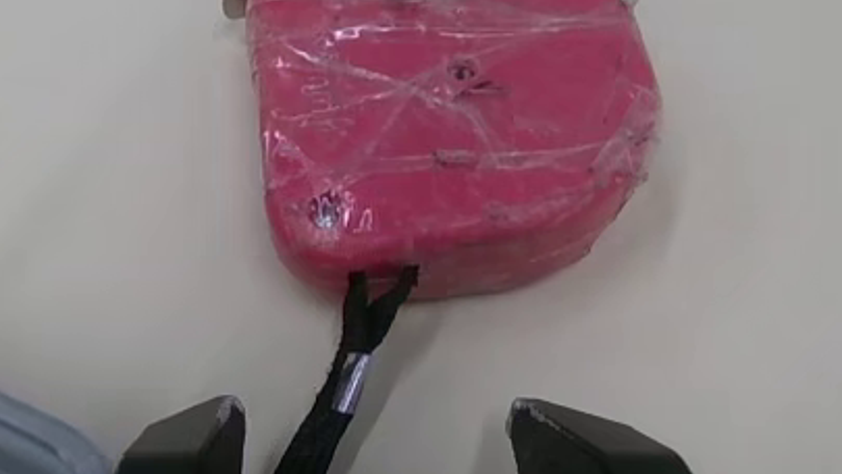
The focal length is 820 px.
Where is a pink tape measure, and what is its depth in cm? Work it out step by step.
Location: (452, 107)
Opposite edges: (260, 133), (657, 90)
Size in the image = √((657 - 260)² + (133 - 90)²) = 399 px
Real size ≈ 5.6 cm
Distance from the camera = focal length × real size / size in the image = 820 × 5.6 / 399 = 11.5 cm
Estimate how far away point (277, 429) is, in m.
0.108
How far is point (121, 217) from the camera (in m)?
0.124
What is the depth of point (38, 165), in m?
0.128
